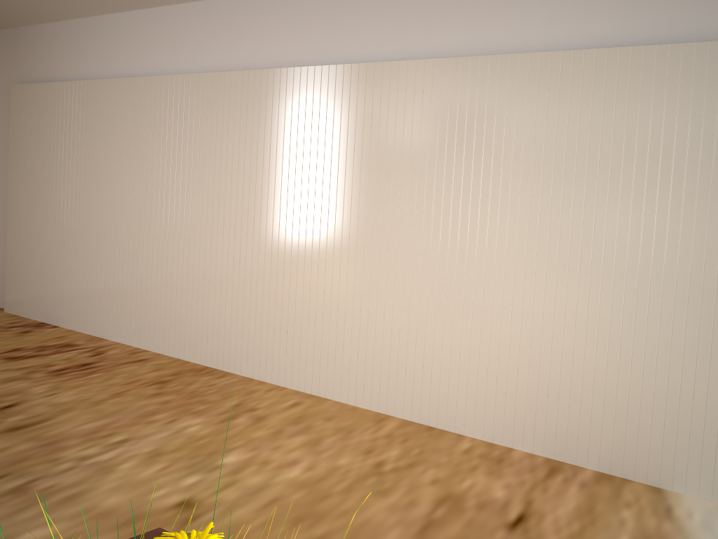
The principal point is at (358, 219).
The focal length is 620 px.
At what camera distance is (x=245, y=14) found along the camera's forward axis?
4015 millimetres

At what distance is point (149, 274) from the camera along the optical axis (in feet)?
14.5

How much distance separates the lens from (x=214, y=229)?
409 cm

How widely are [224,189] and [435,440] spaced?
6.68 ft

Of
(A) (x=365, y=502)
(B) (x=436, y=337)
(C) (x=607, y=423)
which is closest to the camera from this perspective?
(A) (x=365, y=502)

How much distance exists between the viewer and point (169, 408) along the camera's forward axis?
132 inches

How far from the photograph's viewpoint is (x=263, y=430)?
10.3ft

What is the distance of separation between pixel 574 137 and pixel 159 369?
2.89 meters

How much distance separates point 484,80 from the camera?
3128 mm

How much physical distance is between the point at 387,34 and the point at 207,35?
1.39 m

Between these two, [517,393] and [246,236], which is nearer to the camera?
[517,393]

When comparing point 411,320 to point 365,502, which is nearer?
point 365,502

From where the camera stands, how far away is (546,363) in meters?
2.99

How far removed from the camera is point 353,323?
3549mm

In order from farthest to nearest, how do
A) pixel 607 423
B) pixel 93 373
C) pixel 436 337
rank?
pixel 93 373 → pixel 436 337 → pixel 607 423

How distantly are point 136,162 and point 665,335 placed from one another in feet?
11.6

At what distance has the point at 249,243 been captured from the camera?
3.94 meters

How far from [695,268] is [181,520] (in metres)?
2.30

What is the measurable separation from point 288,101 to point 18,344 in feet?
8.65

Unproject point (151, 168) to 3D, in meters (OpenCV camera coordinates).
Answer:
(-1.47, -0.37, 4.39)

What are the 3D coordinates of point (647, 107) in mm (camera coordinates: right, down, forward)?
(1278, -499, 2746)

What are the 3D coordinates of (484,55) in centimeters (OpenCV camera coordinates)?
(63, -83, 313)

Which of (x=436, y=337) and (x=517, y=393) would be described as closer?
(x=517, y=393)
